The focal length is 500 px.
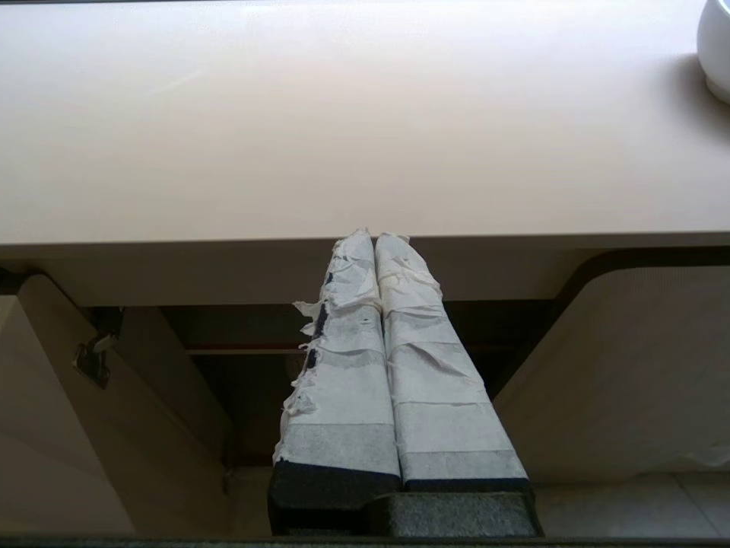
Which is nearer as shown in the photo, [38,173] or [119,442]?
[38,173]

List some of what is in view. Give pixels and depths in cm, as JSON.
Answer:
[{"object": "cabinet", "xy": [163, 396], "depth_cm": 55.1}]

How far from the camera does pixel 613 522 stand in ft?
3.407

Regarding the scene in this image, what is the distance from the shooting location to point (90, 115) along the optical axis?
34.1cm

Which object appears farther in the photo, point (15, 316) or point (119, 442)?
point (119, 442)

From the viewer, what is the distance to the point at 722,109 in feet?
1.228

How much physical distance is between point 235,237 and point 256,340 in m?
0.382

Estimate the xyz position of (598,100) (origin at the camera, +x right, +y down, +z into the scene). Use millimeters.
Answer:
(168, -125, 373)

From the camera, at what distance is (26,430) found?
1.027ft

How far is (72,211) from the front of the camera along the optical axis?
29.5cm

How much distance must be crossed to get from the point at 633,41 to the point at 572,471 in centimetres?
76.9

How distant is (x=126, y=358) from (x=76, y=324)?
0.098m

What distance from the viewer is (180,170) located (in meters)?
0.318

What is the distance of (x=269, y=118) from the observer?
348 mm

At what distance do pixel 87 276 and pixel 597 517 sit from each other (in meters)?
1.091

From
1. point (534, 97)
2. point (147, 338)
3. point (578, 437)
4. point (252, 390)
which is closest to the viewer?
point (534, 97)

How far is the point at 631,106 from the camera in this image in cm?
37.2

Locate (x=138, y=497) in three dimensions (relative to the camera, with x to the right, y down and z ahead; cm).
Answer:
(-23.0, 22.7, 49.2)
